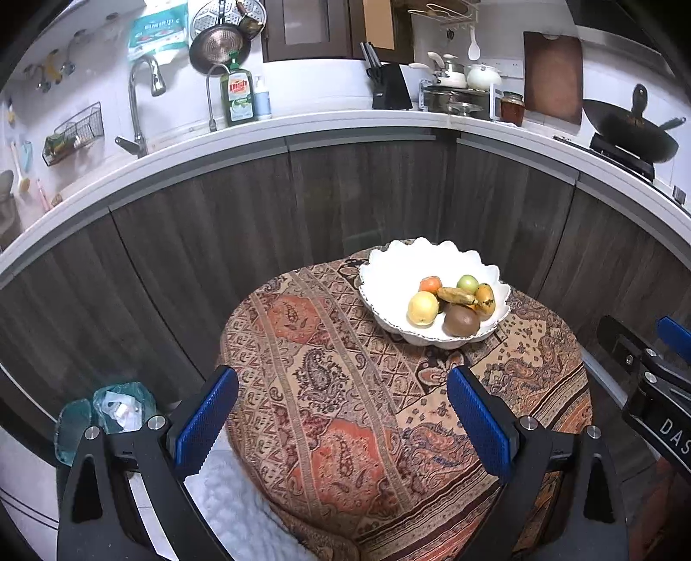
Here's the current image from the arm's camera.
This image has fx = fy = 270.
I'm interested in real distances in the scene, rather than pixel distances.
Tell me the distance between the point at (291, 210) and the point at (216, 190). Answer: approx 174 millimetres
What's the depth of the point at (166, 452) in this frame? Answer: Estimated at 54 millimetres.
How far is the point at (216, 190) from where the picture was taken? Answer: Looks like 464 millimetres.
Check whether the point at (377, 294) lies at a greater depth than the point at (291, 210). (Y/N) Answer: N
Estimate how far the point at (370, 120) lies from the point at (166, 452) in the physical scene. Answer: They're about 616 millimetres apart.
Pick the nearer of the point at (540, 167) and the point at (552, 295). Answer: I'd say the point at (540, 167).
